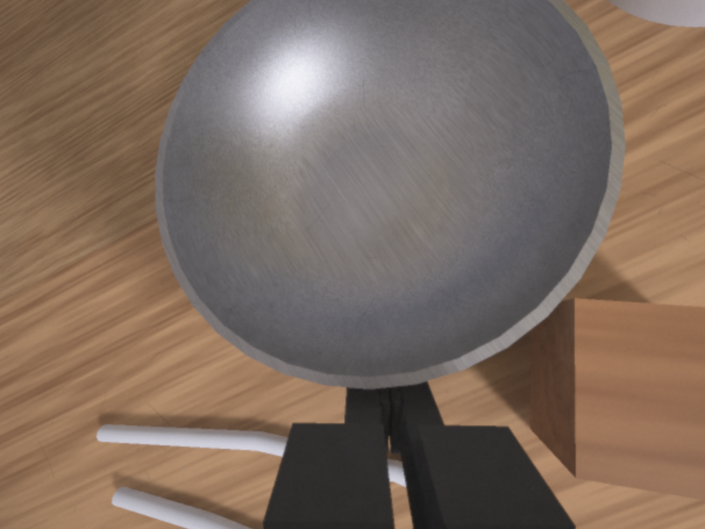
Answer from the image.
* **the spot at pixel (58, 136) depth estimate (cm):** 19.6
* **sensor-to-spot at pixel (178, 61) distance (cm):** 18.6
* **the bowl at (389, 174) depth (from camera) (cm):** 14.4
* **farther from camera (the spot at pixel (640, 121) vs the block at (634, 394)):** spot at pixel (640, 121)
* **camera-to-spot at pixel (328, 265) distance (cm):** 14.3
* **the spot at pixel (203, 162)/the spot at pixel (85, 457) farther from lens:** spot at pixel (85, 457)
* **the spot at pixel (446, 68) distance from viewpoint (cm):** 13.4
